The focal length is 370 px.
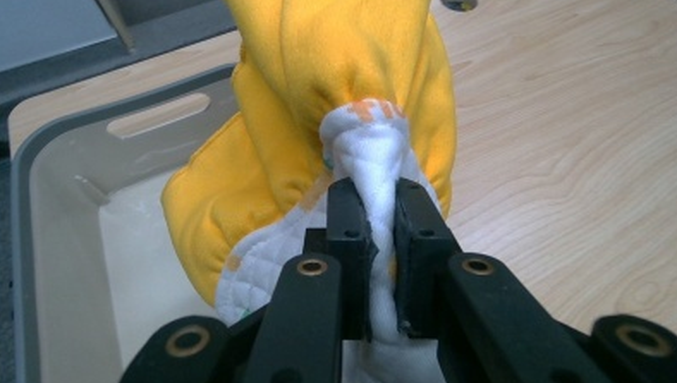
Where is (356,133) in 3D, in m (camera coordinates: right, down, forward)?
(0.005, -0.015, 0.097)

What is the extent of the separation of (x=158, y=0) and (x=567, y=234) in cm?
165.2

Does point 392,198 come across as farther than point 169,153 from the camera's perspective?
No

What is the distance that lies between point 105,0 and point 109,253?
1223mm

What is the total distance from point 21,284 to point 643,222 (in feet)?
1.52

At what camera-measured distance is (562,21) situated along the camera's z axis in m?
0.46

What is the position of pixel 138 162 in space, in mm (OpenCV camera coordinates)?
(-178, -26, 329)

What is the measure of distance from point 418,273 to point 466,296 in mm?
16

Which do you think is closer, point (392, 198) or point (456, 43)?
point (392, 198)

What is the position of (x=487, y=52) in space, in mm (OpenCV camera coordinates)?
(175, -164, 436)

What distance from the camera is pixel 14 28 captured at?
1.13m

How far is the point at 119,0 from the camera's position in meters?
1.45

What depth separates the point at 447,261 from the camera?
7.6 centimetres

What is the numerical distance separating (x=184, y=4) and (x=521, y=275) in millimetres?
1580

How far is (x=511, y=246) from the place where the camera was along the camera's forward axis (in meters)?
0.31

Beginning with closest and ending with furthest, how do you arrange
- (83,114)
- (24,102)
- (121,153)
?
(83,114) → (121,153) → (24,102)

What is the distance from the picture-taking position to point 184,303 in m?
0.29

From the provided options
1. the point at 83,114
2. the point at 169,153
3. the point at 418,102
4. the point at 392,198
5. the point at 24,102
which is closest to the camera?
the point at 392,198

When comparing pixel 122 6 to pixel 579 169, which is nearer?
pixel 579 169

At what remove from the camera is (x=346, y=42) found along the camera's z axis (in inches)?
4.02

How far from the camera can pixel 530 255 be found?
310 millimetres

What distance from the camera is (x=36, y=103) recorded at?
401 mm
